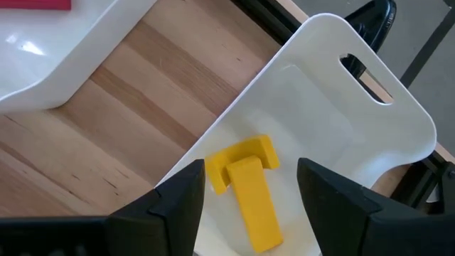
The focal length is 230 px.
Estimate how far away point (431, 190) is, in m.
0.249
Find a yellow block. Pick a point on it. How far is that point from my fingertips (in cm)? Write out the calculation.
Where the fingertips would meet: pixel (254, 168), depth ≈ 10.9 cm
Yellow block: pixel (245, 171), depth ≈ 20.5 cm
Forward = object depth - fingertip depth = 20.5 - 10.9 = 9.6 cm
Right of the fingertips ≈ 0.2 cm
Down from the fingertips ≈ 1.9 cm
Straight-line distance = sqrt(forward^2 + right^2 + down^2) = sqrt(9.6^2 + 0.2^2 + 1.9^2) = 9.8 cm
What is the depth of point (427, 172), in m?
0.249
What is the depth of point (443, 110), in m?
1.304
